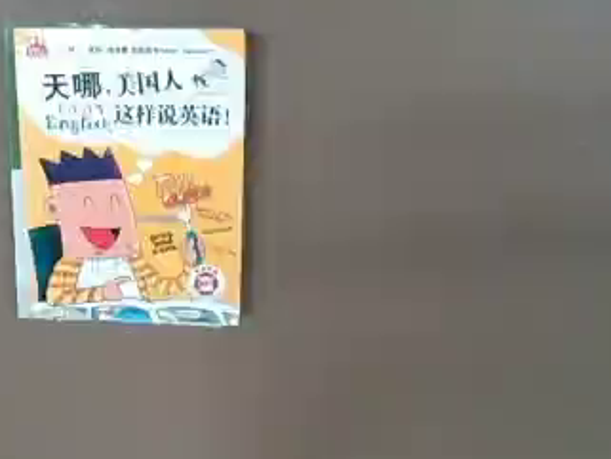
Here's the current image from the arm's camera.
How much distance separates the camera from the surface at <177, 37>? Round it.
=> 56 cm
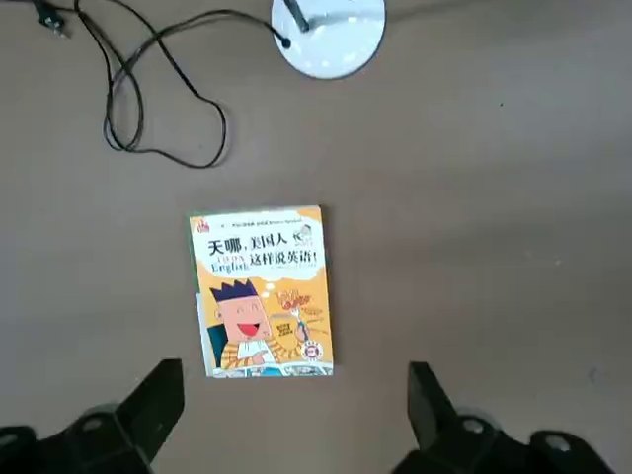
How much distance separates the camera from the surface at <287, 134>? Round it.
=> 51 cm
